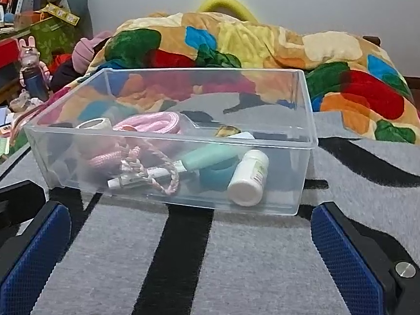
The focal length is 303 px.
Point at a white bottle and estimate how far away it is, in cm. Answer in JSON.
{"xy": [247, 178], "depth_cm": 22.2}
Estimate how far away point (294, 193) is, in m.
0.219
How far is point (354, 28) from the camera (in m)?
1.500
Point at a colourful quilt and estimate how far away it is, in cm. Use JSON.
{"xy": [243, 53], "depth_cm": 84.6}
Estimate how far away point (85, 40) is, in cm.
107.5
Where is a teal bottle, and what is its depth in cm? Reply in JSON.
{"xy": [209, 158], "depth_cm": 22.3}
